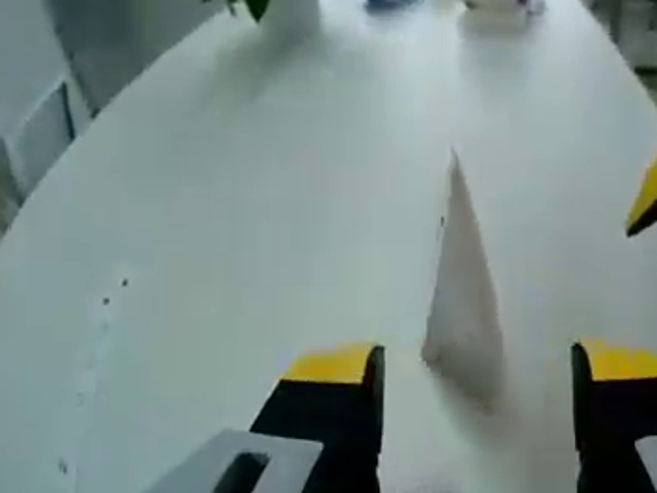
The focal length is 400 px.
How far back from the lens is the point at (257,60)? 727 mm
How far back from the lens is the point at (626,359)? 76 mm
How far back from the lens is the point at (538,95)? 390 mm
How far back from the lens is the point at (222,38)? 948 mm
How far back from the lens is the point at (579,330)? 222 mm
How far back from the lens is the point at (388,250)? 324 mm
